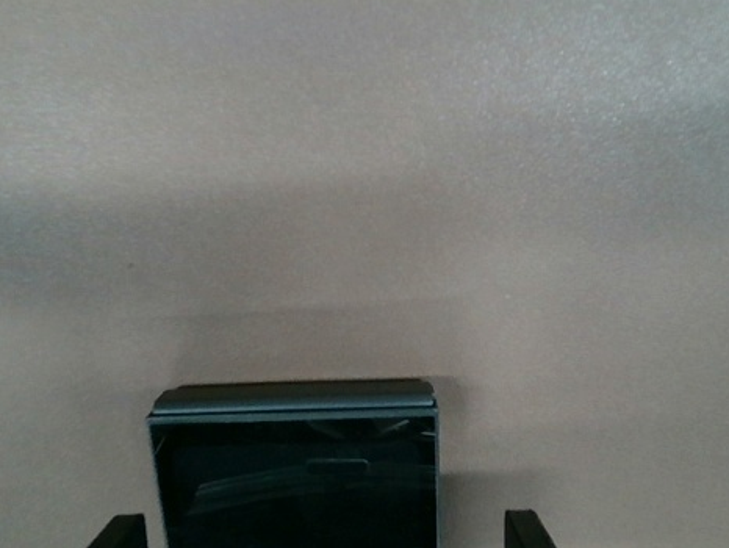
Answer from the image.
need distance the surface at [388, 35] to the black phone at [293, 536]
122 mm.

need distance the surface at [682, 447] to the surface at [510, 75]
107 mm.

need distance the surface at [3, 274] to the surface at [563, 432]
151 mm.

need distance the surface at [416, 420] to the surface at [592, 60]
93 mm.

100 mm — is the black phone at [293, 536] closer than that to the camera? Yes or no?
No.

